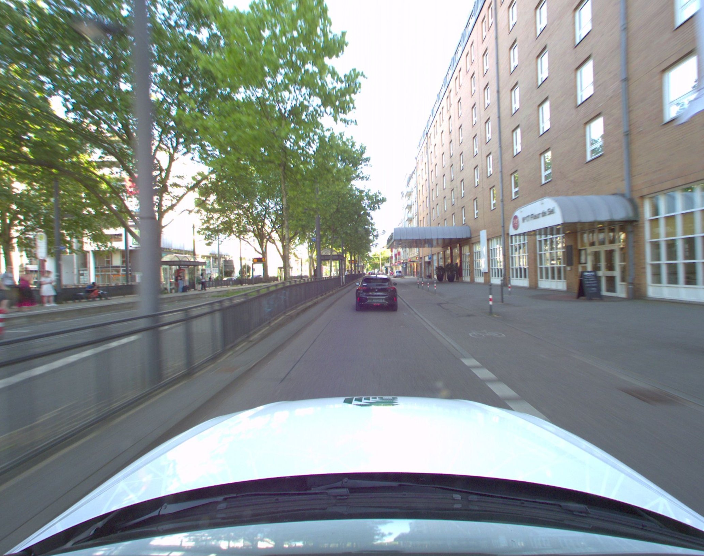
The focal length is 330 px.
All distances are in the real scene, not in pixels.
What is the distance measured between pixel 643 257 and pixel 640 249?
27 centimetres

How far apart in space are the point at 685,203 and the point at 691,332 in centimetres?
856

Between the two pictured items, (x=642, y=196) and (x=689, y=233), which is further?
(x=642, y=196)

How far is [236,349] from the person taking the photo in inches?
240

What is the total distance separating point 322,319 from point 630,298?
11.5 m

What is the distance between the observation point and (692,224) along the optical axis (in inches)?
395

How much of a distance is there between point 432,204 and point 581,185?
34.7 meters

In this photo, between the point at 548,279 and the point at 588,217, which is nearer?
the point at 588,217

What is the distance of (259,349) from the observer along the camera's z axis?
6.23m

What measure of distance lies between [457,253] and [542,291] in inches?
817

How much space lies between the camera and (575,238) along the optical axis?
610 inches

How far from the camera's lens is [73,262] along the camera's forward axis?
237 feet

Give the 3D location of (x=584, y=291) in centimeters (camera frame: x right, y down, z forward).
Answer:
(941, 53, 1301)

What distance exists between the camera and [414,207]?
6689cm

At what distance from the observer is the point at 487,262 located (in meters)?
27.1

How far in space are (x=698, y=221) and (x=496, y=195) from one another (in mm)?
15681

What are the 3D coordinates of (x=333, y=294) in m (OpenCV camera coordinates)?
(-1.09, 0.94, 19.97)

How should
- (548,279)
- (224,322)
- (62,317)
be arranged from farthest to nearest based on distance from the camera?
(548,279)
(62,317)
(224,322)

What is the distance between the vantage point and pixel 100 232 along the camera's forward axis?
118ft

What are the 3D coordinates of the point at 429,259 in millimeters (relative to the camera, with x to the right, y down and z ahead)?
(11971, -2891, 50609)

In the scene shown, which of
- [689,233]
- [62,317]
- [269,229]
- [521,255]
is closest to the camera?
[689,233]

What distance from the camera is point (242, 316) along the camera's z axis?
6.53m
